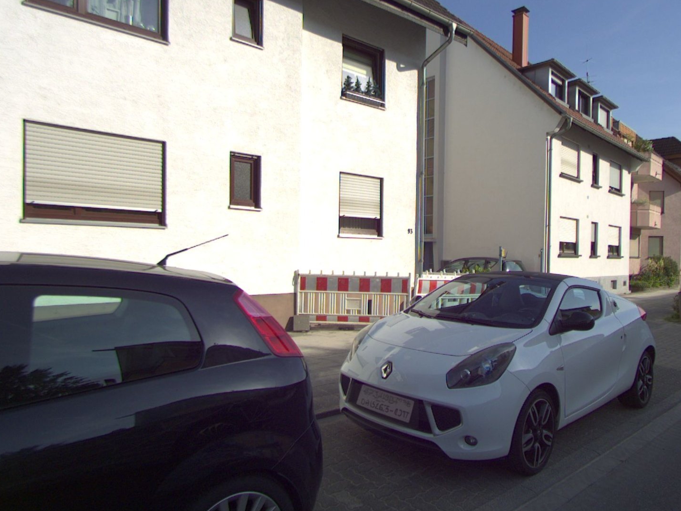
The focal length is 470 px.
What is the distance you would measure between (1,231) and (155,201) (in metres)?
1.97

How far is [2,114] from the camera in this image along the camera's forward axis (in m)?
6.27

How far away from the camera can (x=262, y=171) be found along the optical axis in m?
8.47

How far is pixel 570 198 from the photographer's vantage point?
1669 cm

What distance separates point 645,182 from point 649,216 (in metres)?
4.91

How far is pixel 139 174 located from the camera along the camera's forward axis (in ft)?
23.9

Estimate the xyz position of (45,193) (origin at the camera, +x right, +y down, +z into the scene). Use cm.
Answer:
(-402, -81, 658)

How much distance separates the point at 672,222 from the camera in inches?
1140

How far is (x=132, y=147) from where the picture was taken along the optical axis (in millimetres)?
7223

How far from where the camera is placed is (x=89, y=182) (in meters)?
6.87

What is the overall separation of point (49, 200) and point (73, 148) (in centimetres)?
79

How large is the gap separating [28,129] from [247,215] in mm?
3287

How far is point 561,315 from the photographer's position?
4448mm

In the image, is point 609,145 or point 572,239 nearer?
point 572,239

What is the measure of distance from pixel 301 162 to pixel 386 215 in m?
2.38

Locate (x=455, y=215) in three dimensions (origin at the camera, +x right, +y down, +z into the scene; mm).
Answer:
(4479, -1494, 18270)

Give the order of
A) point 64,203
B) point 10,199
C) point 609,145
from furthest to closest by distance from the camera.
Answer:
point 609,145
point 64,203
point 10,199

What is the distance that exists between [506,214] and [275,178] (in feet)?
34.9

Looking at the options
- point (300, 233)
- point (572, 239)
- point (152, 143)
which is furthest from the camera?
point (572, 239)

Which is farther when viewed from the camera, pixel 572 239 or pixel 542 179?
pixel 572 239

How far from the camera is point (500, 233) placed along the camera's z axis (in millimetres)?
16747

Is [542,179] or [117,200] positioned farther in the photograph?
[542,179]

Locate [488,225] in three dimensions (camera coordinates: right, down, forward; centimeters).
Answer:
(544, -105, 1712)
